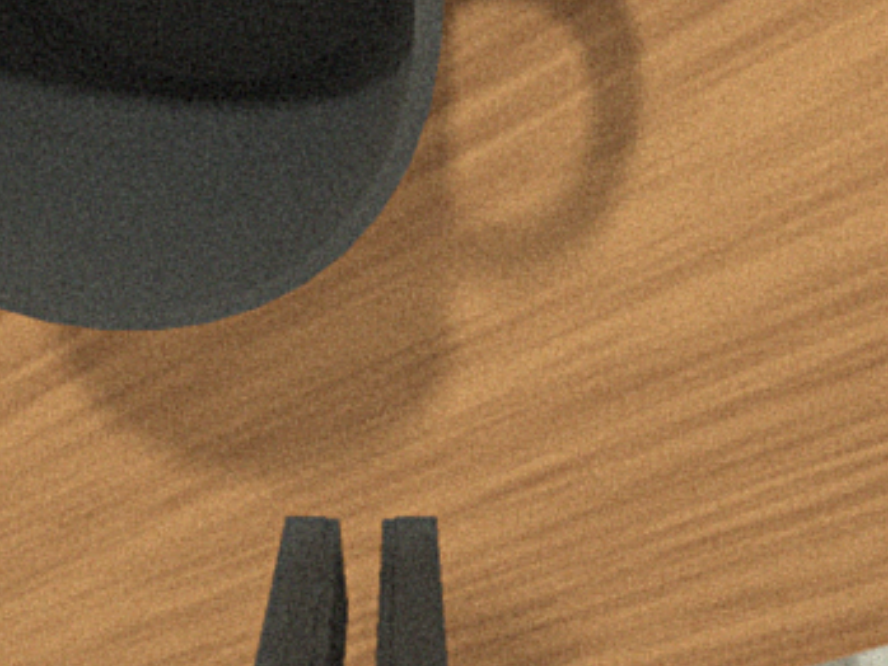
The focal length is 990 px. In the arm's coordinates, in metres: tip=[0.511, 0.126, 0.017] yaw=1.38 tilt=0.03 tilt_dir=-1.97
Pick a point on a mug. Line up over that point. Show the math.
Mug: pixel (115, 100)
Where the gripper would land: (405, 184)
Offset right in the image ~ -0.052 m
Offset up in the image ~ 0.029 m
Image right, in the arm's axes = (cos(yaw), sin(yaw)) = (cos(1.38), sin(1.38)) = (0.190, 0.982)
Image up, in the arm's axes = (-sin(yaw), cos(yaw)) = (-0.982, 0.190)
Move = offset right * image right + offset up * image up = -0.052 * (0.190, 0.982) + 0.029 * (-0.982, 0.190) = (-0.038, -0.046) m
Target = tip + move = (0.511, 0.126) + (-0.038, -0.046) = (0.473, 0.080) m
Length of the move = sqrt((-0.038)**2 + (-0.046)**2) = 0.060 m
Lined up already (within 0.02 m)? 0.060 >= 0.02, so no
